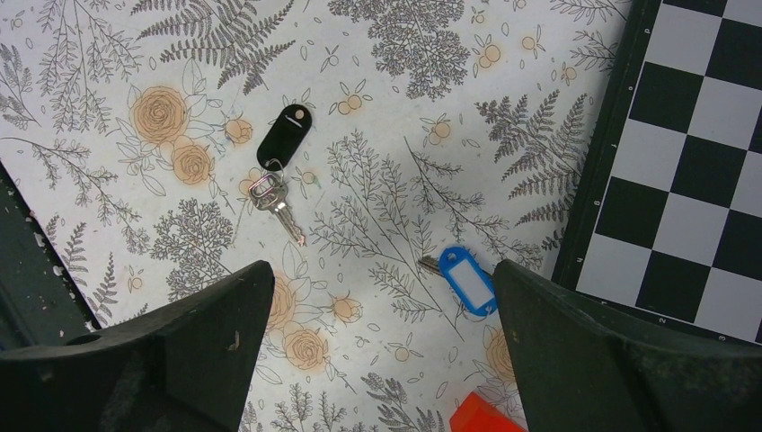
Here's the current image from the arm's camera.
### Which should a helper touch first if told to work through the objects from right to left in this photo, the black-tagged key at (284,137) or the blue-tagged key at (468,282)?
the blue-tagged key

### In an unmirrored copy of the camera image, which side of the blue-tagged key at (468,282) would the black-tagged key at (284,137) appear on: left or right?
left

